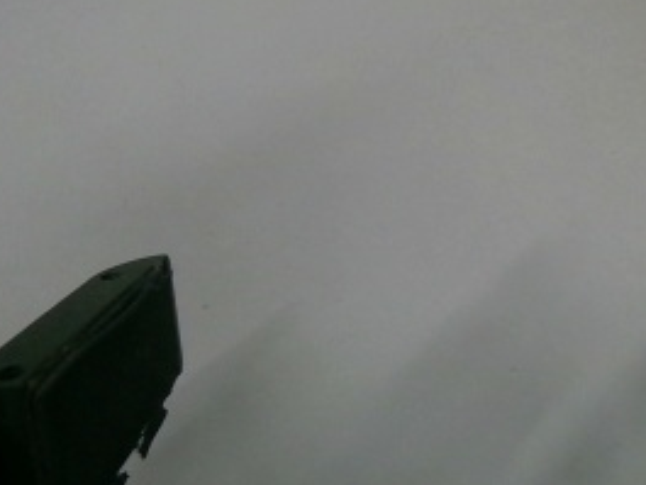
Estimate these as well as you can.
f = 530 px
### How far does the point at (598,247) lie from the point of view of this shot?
roughly 0.132 m

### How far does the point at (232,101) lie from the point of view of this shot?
roughly 0.162 m

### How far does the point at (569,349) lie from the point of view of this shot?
roughly 0.118 m

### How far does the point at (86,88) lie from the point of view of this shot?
roughly 0.166 m

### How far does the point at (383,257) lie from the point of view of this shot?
roughly 0.133 m

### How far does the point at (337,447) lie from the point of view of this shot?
roughly 0.110 m

